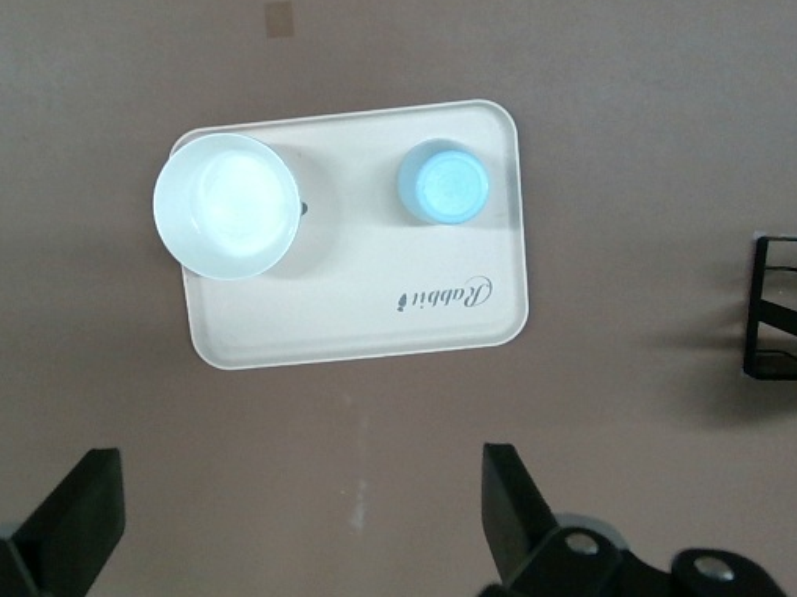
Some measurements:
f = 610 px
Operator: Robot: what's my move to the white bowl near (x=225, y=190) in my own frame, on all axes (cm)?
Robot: 9.3 cm to the left / 6.3 cm up / 36.9 cm forward
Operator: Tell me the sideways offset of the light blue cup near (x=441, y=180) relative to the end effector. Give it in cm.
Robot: 8.3 cm to the right
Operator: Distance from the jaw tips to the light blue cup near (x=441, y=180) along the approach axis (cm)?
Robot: 29.8 cm
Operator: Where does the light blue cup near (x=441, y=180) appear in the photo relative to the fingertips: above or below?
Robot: above
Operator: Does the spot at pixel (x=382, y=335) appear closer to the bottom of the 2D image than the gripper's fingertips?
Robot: no
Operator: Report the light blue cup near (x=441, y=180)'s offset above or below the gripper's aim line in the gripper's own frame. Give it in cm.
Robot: 7.1 cm up
